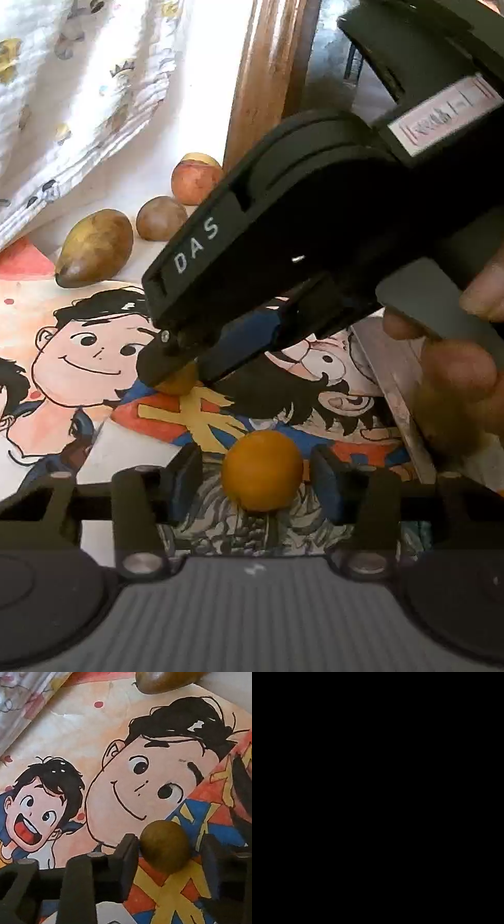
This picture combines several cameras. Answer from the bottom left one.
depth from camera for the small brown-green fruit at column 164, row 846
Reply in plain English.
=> I'd say 15.4 cm.
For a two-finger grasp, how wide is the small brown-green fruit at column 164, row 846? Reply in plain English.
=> Looks like 2.9 cm.
